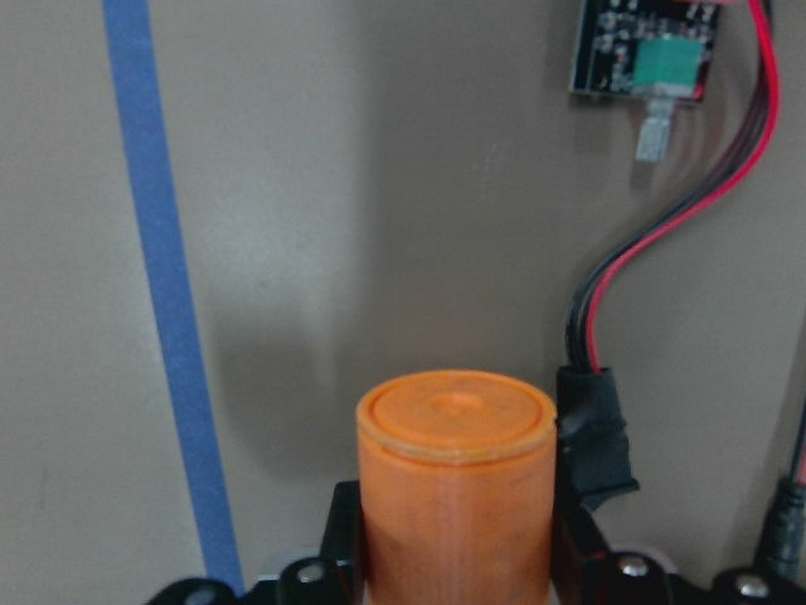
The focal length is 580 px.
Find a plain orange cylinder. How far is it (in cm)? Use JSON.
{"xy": [457, 444], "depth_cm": 11.8}
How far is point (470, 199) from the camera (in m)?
0.150
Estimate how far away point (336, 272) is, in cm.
15.2
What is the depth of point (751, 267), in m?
0.162
